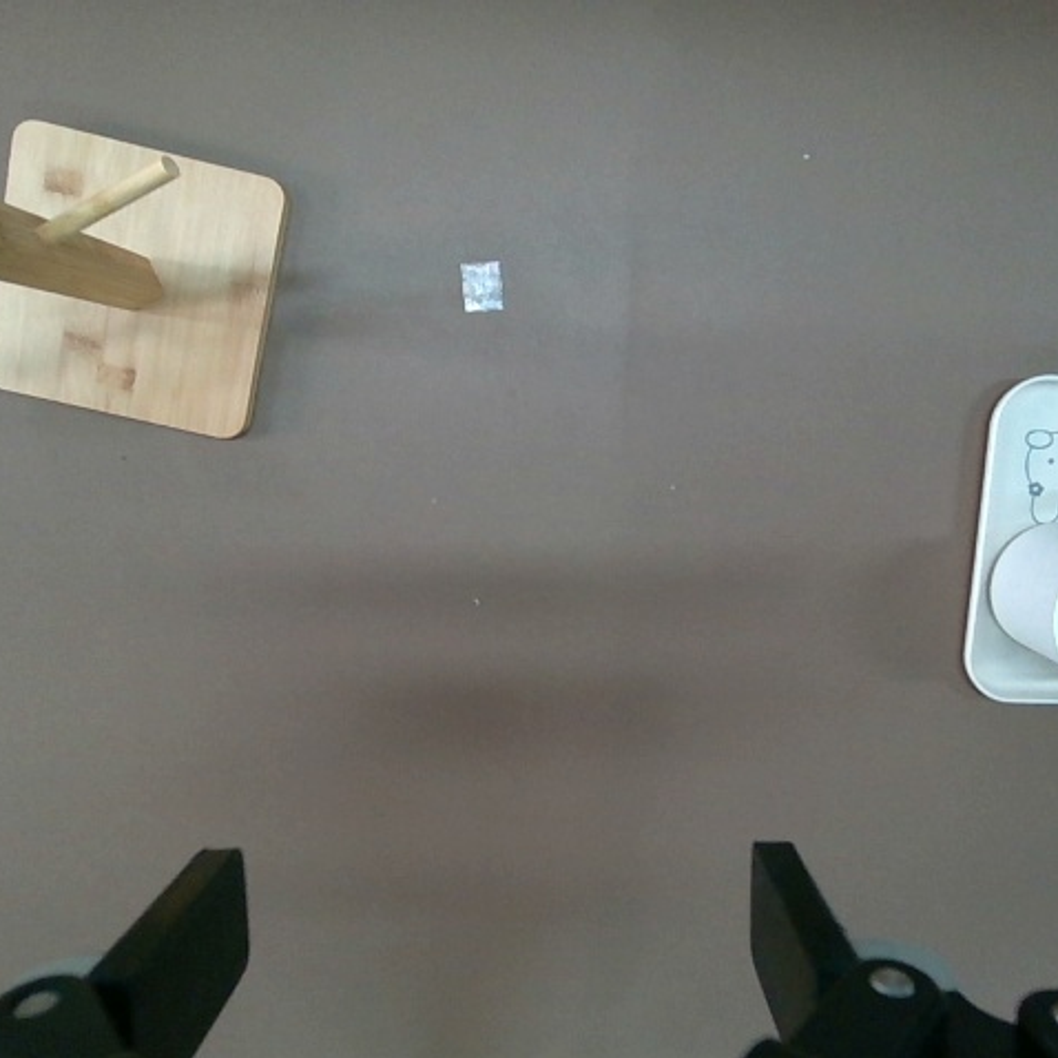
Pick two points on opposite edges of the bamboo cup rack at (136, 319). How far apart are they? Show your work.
Physical size ≈ 16.3 cm
Edge pixels: (62, 126), (68, 403)
Size in the image = √((68 − 62)² + (403 − 126)²) = 277 px
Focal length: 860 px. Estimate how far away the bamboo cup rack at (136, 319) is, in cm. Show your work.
Distance from the camera = focal length × physical size ÷ size in the image = 860 × 16.3 ÷ 277 = 50.6 cm
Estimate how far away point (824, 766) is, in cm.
59.3
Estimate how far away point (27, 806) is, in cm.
57.7
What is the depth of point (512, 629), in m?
0.570
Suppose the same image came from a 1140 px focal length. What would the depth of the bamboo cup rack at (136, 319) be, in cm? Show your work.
Distance from the camera = focal length × physical size ÷ size in the image = 1140 × 16.3 ÷ 277 = 67.1 cm
